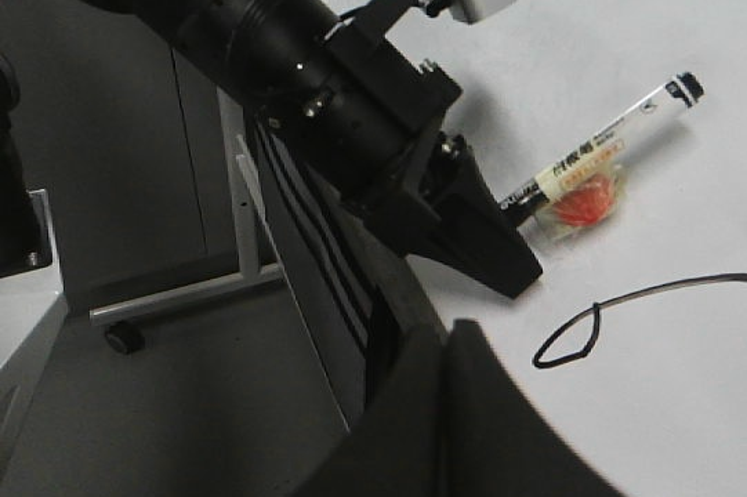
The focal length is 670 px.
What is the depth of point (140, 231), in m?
1.47
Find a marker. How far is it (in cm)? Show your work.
Pixel: (680, 94)
Edges: (507, 215), (696, 82)
Size in the image = √((696 - 507)² + (215 - 82)²) = 231 px
Real size ≈ 10.3 cm
Depth = focal length · real size / size in the image = 670 · 10.3 / 231 = 29.9 cm
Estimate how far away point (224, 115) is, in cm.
130.3
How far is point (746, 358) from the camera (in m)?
0.26
